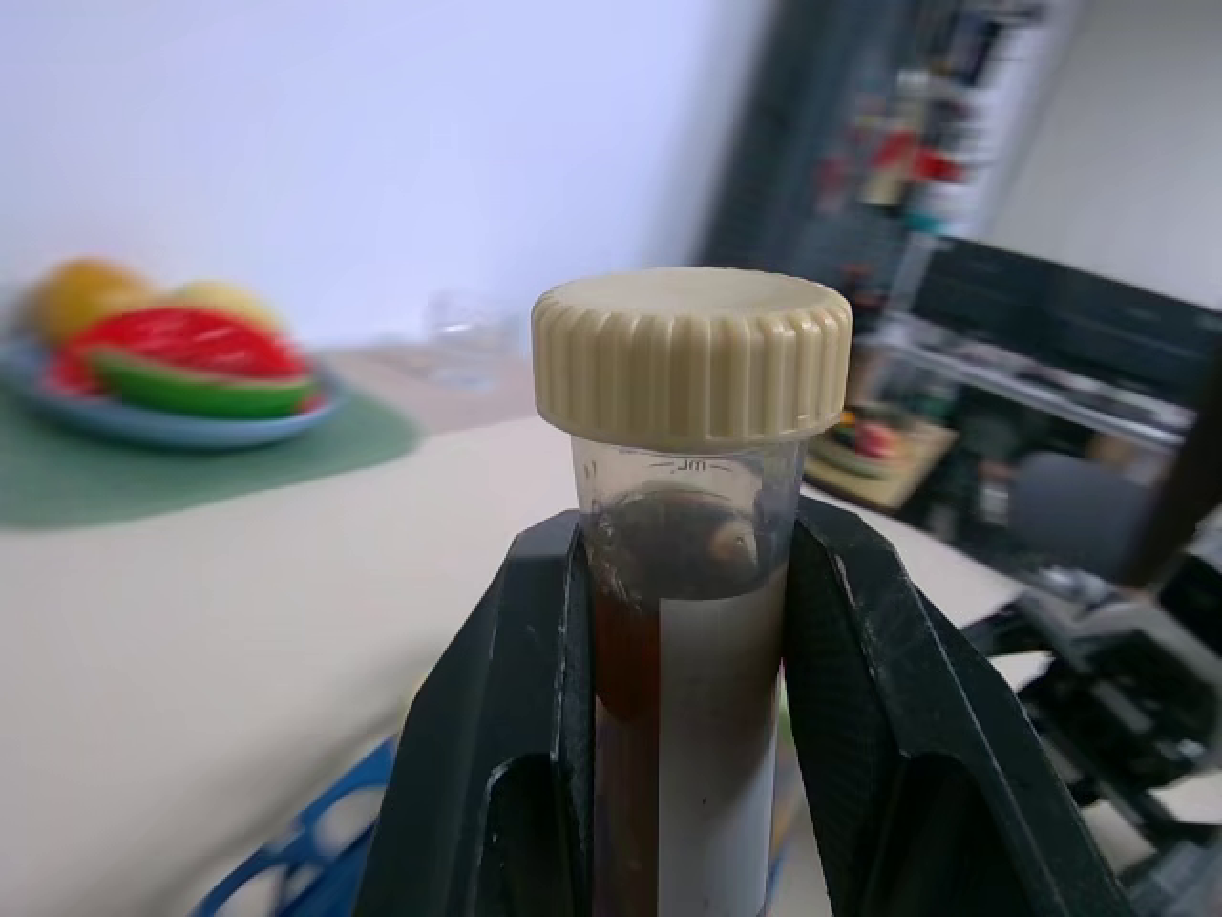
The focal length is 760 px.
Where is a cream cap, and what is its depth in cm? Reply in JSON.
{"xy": [669, 358], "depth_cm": 6.7}
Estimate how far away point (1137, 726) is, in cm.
25.6
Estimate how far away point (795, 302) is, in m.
0.073
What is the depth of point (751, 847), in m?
0.093
